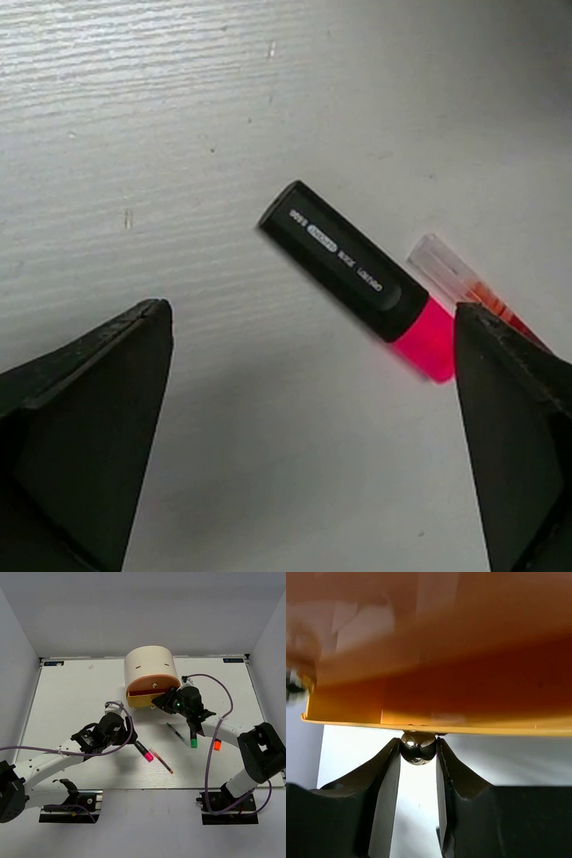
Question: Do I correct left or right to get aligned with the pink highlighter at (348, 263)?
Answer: right

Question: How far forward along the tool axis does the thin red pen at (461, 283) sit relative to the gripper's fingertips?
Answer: 8 cm

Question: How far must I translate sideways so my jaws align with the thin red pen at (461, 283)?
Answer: 6 cm to the right

